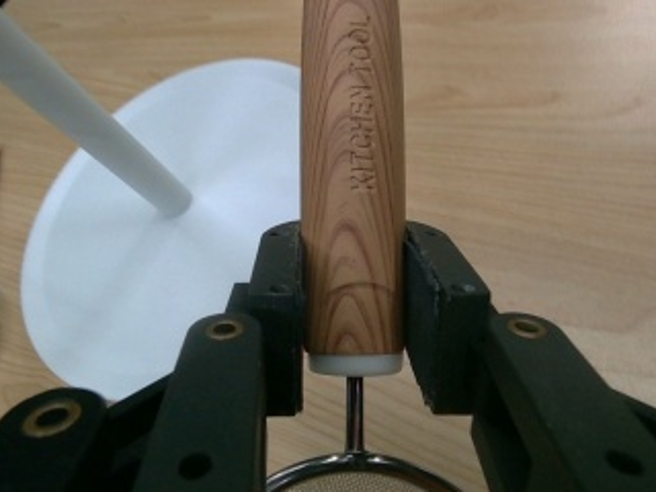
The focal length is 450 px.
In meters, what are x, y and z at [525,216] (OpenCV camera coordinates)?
(0.084, -0.013, 0.189)

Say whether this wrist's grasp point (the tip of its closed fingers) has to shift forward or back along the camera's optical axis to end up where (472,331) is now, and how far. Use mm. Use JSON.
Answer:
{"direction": "back", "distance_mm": 37}

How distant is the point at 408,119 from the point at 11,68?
6.75 inches

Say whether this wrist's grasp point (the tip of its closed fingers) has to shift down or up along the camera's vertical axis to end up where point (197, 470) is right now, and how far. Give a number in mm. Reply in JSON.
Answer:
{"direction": "down", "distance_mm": 18}

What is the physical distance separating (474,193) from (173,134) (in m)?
0.180

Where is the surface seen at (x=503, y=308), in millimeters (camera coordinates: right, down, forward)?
(69, 25, 176)

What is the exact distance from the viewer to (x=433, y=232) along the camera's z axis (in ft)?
0.320

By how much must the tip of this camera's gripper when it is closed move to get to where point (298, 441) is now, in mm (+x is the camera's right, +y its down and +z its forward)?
(-20, 72, 65)

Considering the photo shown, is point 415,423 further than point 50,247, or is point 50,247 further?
point 50,247

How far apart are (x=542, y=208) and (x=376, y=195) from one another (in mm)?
125

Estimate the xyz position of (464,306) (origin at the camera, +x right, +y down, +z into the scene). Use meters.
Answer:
(0.023, 0.010, 0.075)

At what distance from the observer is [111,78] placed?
0.340m

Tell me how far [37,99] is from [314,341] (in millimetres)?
148

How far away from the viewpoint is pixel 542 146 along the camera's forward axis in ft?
0.661

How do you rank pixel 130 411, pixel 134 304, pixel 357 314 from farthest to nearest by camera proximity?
pixel 134 304 → pixel 357 314 → pixel 130 411

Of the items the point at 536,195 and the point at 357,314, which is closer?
the point at 357,314

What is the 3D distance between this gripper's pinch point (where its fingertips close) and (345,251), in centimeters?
2.2

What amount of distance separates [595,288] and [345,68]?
0.133 m

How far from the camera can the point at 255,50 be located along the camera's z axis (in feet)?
0.982

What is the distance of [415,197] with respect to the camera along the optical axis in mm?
210

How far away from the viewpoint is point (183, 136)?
0.875 ft

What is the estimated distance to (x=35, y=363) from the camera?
23.7 centimetres

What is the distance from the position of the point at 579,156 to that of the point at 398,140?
134 millimetres

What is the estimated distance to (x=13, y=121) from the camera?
1.177 ft

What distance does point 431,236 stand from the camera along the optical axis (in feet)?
0.313

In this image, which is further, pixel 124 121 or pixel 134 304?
pixel 124 121

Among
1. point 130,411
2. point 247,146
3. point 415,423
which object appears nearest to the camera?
point 130,411
